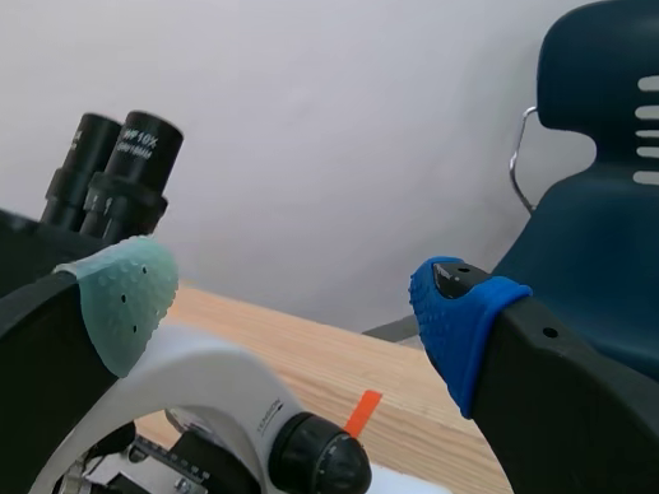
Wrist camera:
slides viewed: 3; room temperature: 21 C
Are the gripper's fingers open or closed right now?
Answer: They are open, with a wide gap between them.
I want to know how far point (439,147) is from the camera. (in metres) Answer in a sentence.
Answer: As far as I can tell, point (439,147) is 1.155 meters from the camera.
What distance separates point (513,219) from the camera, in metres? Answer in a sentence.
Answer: From the lens, point (513,219) is about 1.307 meters away.
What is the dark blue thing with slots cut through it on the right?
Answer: It is a chair.
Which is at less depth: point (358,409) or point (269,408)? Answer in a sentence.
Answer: In this photo, of point (358,409) and point (269,408), the one closer to the camera is point (269,408).
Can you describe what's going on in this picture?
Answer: A white and black microscope stands on a light wooden table, seen from between two dark gripper fingers with rubbery tips, one pale green and one blue. A dark blue chair is off to the right, and a plain pale wall fills the background.
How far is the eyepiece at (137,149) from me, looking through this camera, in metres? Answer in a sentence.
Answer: Along the camera's viewing axis, the eyepiece at (137,149) is 0.225 meters out.
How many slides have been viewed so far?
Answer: 3 slides have been viewed.
